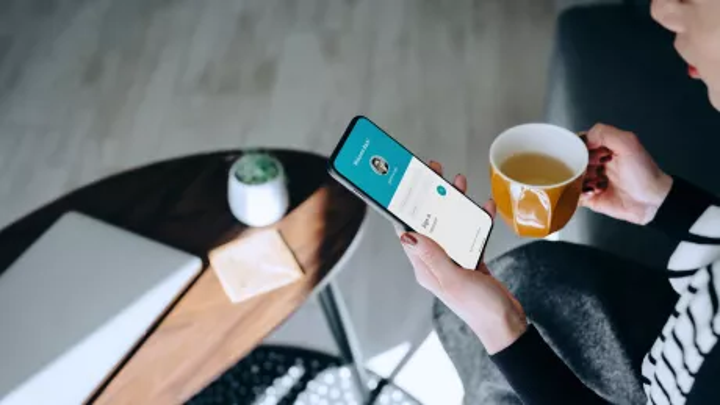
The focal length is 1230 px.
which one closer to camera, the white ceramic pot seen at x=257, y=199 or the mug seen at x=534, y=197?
The mug.
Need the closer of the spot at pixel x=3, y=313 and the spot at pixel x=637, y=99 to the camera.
The spot at pixel x=3, y=313.
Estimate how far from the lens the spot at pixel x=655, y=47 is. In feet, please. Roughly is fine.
About 5 ft.
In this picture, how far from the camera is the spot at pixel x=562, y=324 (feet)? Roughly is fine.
About 4 ft.
